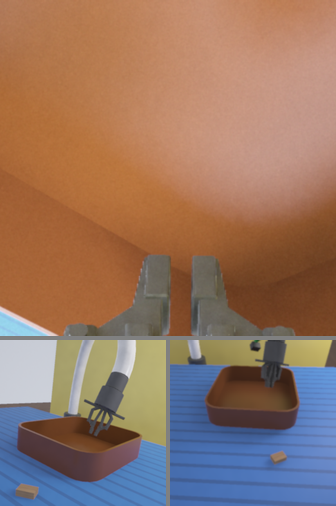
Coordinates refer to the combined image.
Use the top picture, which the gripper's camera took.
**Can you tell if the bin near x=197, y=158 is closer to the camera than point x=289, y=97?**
No

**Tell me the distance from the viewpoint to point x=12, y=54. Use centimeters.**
Its depth is about 20.2 cm.

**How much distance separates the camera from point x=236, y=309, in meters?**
0.276 m.

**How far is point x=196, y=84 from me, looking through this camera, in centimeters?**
Depth: 18.3 cm.

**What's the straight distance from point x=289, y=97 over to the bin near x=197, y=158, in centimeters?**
Approximately 5.4 cm.

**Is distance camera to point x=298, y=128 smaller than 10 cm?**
No

